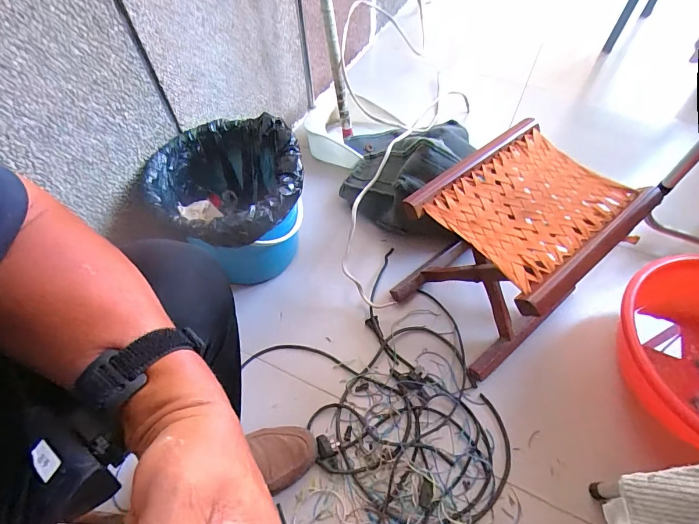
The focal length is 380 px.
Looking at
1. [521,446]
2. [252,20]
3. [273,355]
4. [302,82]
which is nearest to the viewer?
[521,446]

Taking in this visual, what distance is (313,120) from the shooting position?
43.09 inches

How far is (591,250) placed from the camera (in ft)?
1.674

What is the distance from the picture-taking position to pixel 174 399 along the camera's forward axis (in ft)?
0.744

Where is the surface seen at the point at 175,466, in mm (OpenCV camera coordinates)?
(-81, 95, 175)

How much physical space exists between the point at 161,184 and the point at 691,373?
3.475 ft

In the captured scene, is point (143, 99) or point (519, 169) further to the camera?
point (143, 99)

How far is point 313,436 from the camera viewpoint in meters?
0.647

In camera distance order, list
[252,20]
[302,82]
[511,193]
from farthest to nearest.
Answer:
[302,82] → [252,20] → [511,193]

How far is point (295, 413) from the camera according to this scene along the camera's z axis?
2.272 ft

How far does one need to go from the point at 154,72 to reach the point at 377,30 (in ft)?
2.890

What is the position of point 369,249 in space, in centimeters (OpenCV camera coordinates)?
(4.8, -3.0, 89.5)

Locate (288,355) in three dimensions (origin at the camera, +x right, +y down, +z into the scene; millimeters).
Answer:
(-122, 188, 757)

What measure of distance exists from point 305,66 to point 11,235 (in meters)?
1.103

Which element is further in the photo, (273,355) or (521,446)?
(273,355)

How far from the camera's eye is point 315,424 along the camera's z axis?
0.677 metres

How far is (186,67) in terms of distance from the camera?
0.761 meters

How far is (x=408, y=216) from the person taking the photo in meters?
0.845

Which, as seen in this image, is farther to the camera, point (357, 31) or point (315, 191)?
point (357, 31)

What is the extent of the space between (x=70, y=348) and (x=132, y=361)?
0.140 ft

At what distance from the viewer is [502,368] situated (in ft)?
2.314

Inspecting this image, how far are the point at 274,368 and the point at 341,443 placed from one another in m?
0.190

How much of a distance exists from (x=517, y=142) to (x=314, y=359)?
545 millimetres
